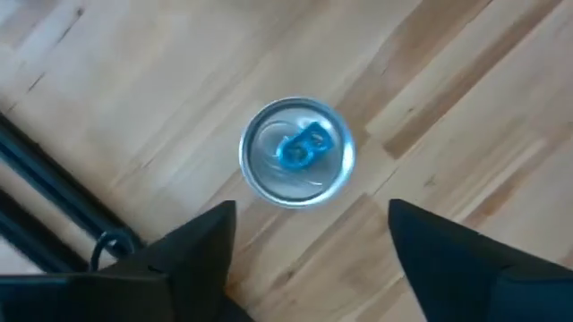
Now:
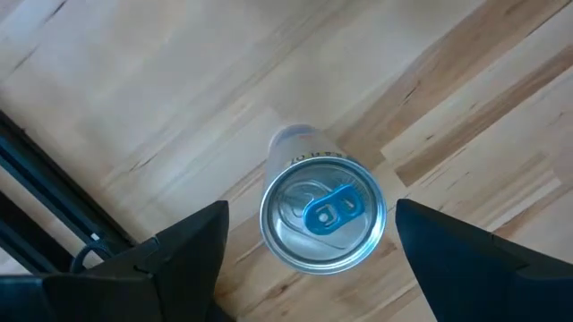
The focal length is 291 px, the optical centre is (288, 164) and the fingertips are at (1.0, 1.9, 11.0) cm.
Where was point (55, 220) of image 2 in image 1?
[69, 225]
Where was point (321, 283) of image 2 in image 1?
[327, 265]
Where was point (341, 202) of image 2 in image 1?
[310, 137]
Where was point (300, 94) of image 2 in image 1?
[283, 84]
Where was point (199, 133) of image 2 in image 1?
[194, 131]
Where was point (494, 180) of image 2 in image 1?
[478, 146]
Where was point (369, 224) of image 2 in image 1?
[339, 158]
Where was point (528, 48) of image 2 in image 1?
[487, 20]
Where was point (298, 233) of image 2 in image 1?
[280, 175]
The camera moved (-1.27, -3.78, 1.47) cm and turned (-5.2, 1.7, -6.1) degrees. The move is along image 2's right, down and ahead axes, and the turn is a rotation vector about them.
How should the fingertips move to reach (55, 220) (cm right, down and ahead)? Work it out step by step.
Same point in image 1: (69, 225)
Lens distortion: small
Without the rotation = (69, 225) rotated by (5.2, -1.7, 6.1) degrees = (54, 175)
Disparity in y = 175 - 220 = -45 px
Pixels from centre = 175 - 164 = 11 px
Depth = (focal length · move down - pixels from centre · move ahead) / disparity = (291 · (-3.78) - 11 · 1.47) / (-45) = (-1099.98 - 16.17) / (-45) = -1116.15 / (-45) = 24.8 cm
Right of the camera ≈ -20.1 cm
Down from the camera ≈ 4.9 cm
Offset = (right, down, depth) - fingertips = (-20.1, 4.9, 24.8) - (1.0, 1.9, 11.0) = (-21.1, 3.0, 13.8) cm
Between the fingers? no
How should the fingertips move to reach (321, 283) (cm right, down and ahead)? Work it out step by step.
Same point in image 1: (327, 265)
Lens distortion: small
Without the rotation = (327, 265) rotated by (5.2, -1.7, 6.1) degrees = (308, 239)
Disparity in y = 239 - 283 = -44 px
Pixels from centre = 239 - 164 = 75 px
Depth = (focal length · move down - pixels from centre · move ahead) / disparity = (291 · (-3.78) - 75 · 1.47) / (-44) = (-1099.98 - 110.25) / (-44) = -1210.23 / (-44) = 27.5 cm
Right of the camera ≈ 3.2 cm
Down from the camera ≈ 11.4 cm
Offset = (right, down, depth) - fingertips = (3.2, 11.4, 27.5) - (1.0, 1.9, 11.0) = (2.2, 9.5, 16.5) cm
Between the fingers? no
